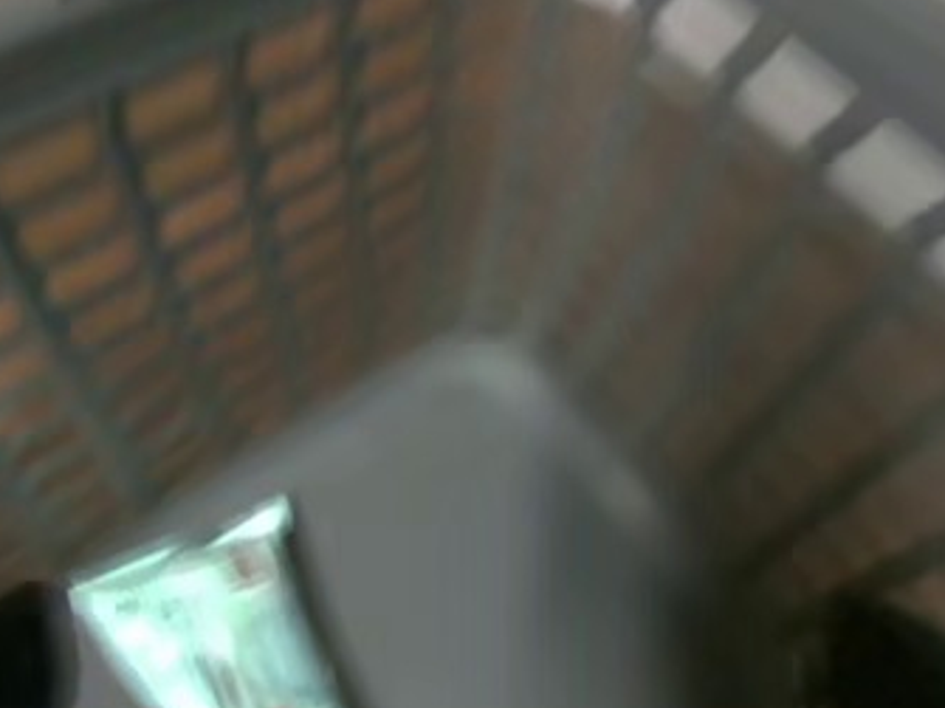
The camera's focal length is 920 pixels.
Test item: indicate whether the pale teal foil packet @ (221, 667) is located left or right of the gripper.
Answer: Left
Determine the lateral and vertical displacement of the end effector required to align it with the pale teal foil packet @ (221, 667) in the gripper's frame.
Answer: Left: 8.4 centimeters and down: 20.7 centimeters
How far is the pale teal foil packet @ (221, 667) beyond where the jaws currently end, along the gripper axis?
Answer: Around 18.6 centimeters
